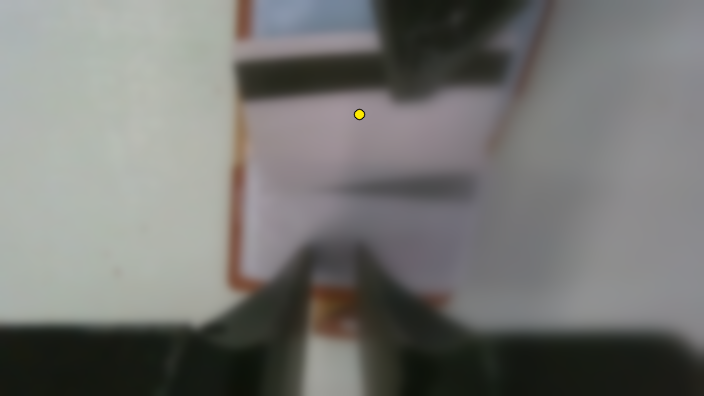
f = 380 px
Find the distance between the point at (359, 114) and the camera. roughly 12.8 cm
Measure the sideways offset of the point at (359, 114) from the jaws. 1.0 cm right
